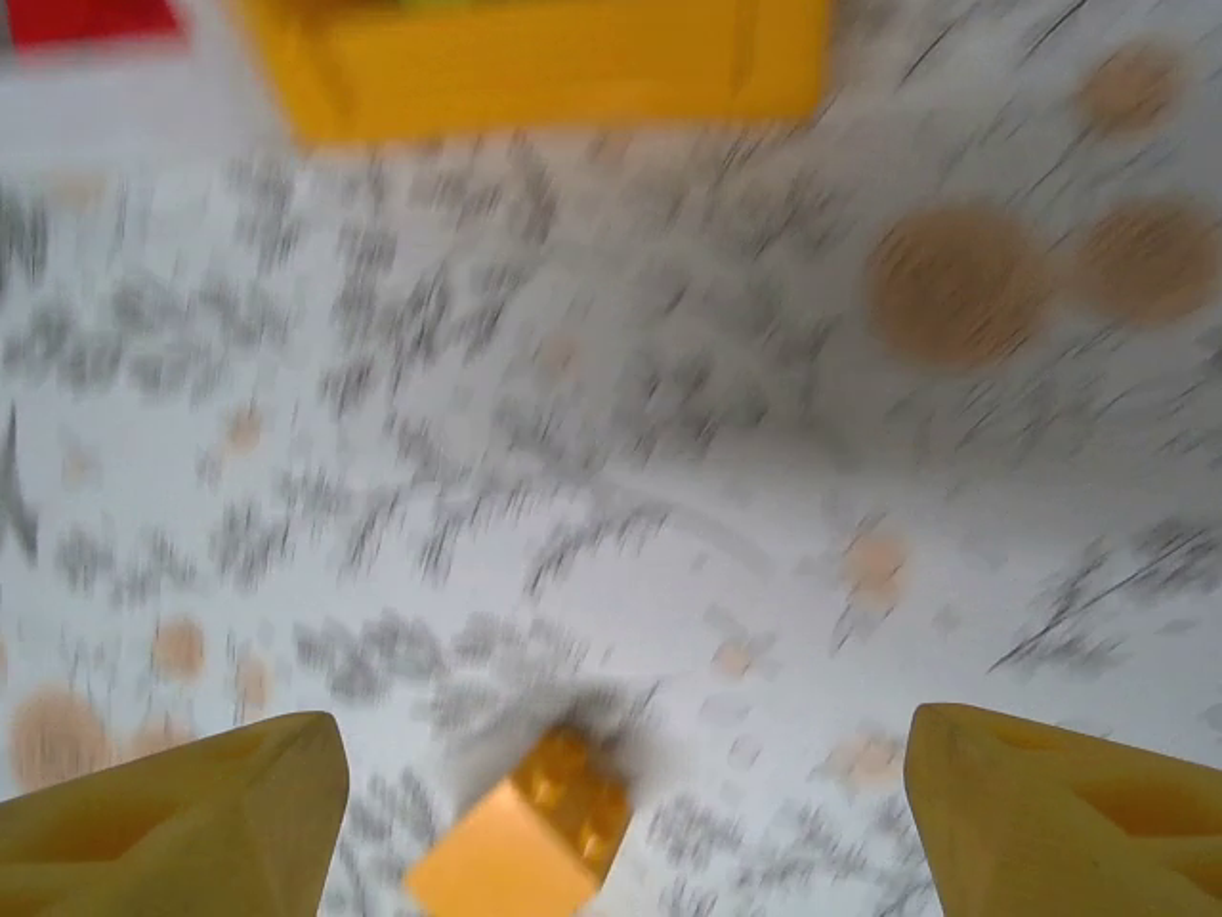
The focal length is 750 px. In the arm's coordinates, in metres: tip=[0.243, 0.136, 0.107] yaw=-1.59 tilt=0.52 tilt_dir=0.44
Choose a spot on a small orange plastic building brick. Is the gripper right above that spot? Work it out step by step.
Small orange plastic building brick: at (531, 851)
Spot straight below the gripper: (715, 608)
Error right in the picture ≈ -0.038 m
Error up in the picture ≈ -0.050 m
Picture right, in the arm's axes = (cos(yaw), sin(yaw)) = (cos(-1.59), sin(-1.59)) = (-0.019, -1.000)
Picture up, in the arm's axes = (-sin(yaw), cos(yaw)) = (1.000, -0.019)
Move = error right × picture right + error up × picture up = -0.038 × (-0.019, -1.000) + (-0.050) × (1.000, -0.019) = (-0.049, 0.039) m
Target = tip + move = (0.243, 0.136) + (-0.049, 0.039) = (0.194, 0.175) m
Distance to move = √((-0.049)² + 0.039²) = 0.063 m
Lined up (within 0.02 m)? 0.063 ≥ 0.02, so no
